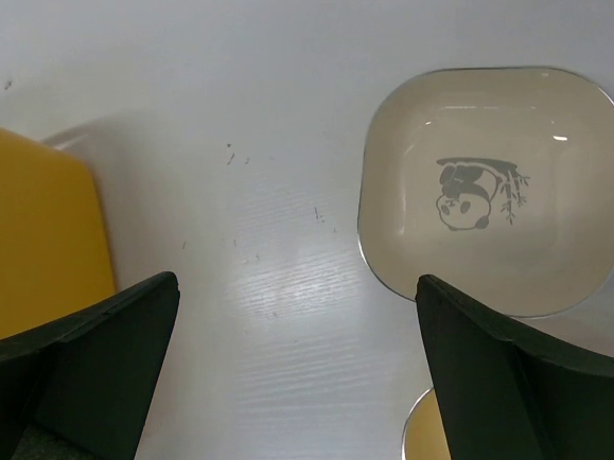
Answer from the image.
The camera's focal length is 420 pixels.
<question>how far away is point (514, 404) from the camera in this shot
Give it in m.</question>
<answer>0.077 m.</answer>
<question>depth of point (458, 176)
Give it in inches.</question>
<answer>10.9 in.</answer>
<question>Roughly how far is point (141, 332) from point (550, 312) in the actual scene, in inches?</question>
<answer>9.4 in.</answer>
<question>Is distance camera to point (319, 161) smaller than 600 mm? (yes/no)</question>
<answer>Yes.</answer>
